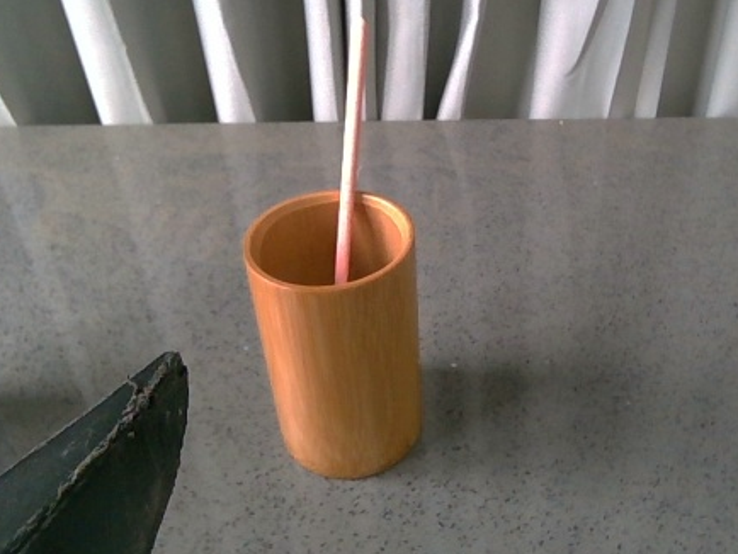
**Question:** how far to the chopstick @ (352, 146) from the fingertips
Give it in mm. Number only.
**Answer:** 250

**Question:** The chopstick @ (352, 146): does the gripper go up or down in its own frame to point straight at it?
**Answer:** down

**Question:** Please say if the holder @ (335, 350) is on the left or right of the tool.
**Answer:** left

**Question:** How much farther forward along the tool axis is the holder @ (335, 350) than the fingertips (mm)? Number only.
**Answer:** 158

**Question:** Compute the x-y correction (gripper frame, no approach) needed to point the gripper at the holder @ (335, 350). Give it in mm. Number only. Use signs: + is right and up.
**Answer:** [-42, -133]

